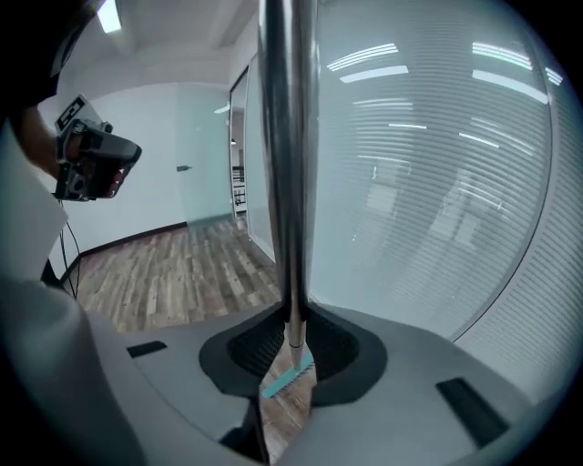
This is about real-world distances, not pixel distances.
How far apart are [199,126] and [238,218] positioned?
1610 mm

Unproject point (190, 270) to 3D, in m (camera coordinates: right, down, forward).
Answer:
(-1.006, 0.345, 1.123)

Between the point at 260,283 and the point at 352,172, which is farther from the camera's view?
the point at 260,283

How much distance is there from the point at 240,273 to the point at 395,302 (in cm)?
118.0

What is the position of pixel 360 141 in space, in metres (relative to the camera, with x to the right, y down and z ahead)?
(0.286, -0.411, 0.500)

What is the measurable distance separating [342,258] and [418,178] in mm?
525

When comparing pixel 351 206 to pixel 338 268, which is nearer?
pixel 351 206

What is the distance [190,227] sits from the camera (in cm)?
191.4

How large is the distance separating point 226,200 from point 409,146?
7.859 feet

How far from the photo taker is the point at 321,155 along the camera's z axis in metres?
0.68

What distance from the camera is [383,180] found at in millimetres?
481

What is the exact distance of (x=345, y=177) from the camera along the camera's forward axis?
610 millimetres

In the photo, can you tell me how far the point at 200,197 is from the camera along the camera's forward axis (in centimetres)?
185.0

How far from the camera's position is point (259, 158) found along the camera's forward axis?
1.18m

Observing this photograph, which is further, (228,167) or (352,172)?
(228,167)

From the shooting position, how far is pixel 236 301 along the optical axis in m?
0.92

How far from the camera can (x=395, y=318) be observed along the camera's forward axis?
21.22 inches
